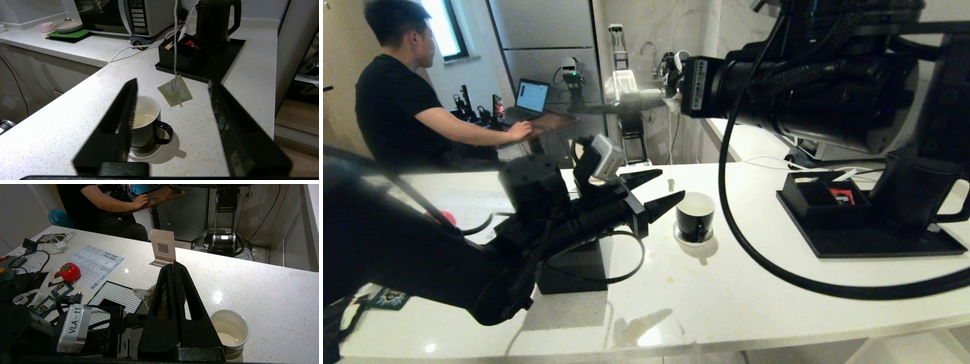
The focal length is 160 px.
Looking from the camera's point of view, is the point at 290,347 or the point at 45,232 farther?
the point at 45,232

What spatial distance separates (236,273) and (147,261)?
0.36 metres

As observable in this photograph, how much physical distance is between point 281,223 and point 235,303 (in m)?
1.41

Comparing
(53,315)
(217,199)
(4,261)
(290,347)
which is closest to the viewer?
(290,347)

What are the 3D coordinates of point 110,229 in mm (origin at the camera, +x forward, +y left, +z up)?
(1315, 418, 383)

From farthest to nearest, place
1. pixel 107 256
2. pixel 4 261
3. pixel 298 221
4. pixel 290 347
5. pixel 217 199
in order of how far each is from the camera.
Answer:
pixel 217 199, pixel 298 221, pixel 4 261, pixel 107 256, pixel 290 347

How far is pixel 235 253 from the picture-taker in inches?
59.57

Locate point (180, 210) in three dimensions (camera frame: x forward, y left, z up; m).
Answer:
(1.761, -0.221, 0.716)

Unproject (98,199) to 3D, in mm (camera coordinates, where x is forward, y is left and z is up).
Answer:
(1071, 419, 516)

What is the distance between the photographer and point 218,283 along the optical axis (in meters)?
0.58

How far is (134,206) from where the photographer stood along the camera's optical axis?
113.1 centimetres

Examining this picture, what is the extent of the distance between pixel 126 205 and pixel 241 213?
116.1cm

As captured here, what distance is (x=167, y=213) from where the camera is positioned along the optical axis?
1.83 metres

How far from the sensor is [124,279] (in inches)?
25.84

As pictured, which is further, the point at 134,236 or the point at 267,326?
the point at 134,236

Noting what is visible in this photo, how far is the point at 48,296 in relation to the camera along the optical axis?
672 millimetres

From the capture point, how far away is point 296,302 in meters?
0.48

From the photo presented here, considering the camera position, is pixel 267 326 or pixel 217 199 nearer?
pixel 267 326

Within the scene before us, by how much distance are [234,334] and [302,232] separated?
2.973ft

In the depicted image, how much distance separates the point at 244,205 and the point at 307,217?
719mm

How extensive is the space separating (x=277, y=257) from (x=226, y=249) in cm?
42.0

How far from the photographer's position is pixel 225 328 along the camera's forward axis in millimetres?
425

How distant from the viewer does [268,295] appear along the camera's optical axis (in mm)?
509
